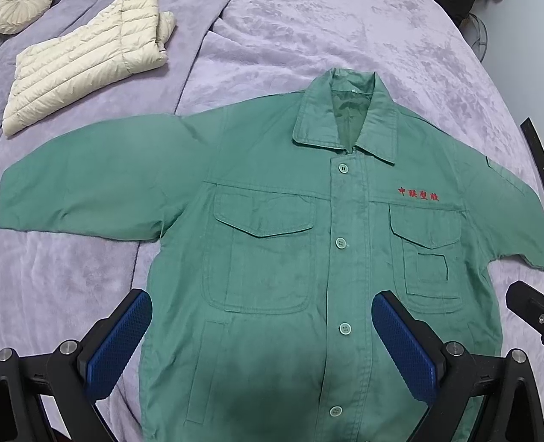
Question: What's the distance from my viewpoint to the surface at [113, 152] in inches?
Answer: Around 13.6 in.

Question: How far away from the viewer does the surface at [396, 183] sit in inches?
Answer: Around 13.7 in.

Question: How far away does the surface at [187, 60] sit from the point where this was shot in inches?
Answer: Around 16.6 in.

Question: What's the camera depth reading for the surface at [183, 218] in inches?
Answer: Around 12.7 in.

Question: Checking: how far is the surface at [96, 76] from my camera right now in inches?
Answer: Around 13.2 in.

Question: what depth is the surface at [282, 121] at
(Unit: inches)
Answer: Around 14.6 in.

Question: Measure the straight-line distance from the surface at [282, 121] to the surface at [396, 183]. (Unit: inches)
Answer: Around 7.5 in.

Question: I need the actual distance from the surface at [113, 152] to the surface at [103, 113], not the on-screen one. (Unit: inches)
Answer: Around 3.6 in.

